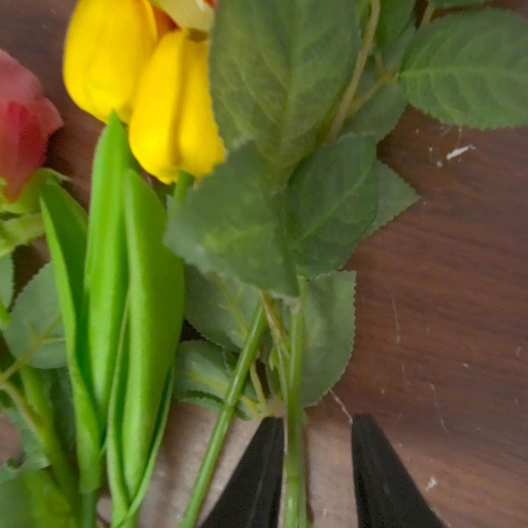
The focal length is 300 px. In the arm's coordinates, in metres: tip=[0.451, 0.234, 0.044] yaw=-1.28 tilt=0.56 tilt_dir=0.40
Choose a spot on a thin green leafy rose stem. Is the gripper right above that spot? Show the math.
Thin green leafy rose stem: at (257, 327)
Going straight down, the gripper lands at: (303, 418)
Offset right in the image ≈ -0.017 m
Offset up in the image ≈ 0.030 m
Image right, in the arm's axes = (cos(yaw), sin(yaw)) = (cos(-1.28), sin(-1.28)) = (0.287, -0.958)
Image up, in the arm's axes = (-sin(yaw), cos(yaw)) = (0.958, 0.287)
Move = offset right × image right + offset up × image up = -0.017 × (0.287, -0.958) + 0.030 × (0.958, 0.287) = (0.024, 0.025) m
Goal = tip + move = (0.451, 0.234) + (0.024, 0.025) = (0.475, 0.259) m
Distance to move = √(0.024² + 0.025²) = 0.035 m
Lined up (within 0.02 m)? 0.035 ≥ 0.02, so no
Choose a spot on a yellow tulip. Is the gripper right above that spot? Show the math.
Yellow tulip: at (175, 140)
Going straight down, the gripper lands at: (303, 418)
Offset right in the image ≈ -0.037 m
Offset up in the image ≈ 0.084 m
Image right, in the arm's axes = (cos(yaw), sin(yaw)) = (cos(-1.28), sin(-1.28)) = (0.287, -0.958)
Image up, in the arm's axes = (-sin(yaw), cos(yaw)) = (0.958, 0.287)
Move = offset right × image right + offset up × image up = -0.037 × (0.287, -0.958) + 0.084 × (0.958, 0.287) = (0.070, 0.060) m
Goal = tip + move = (0.451, 0.234) + (0.070, 0.060) = (0.521, 0.294) m
Distance to move = √(0.070² + 0.060²) = 0.092 m
Lined up (within 0.02 m)? 0.092 ≥ 0.02, so no
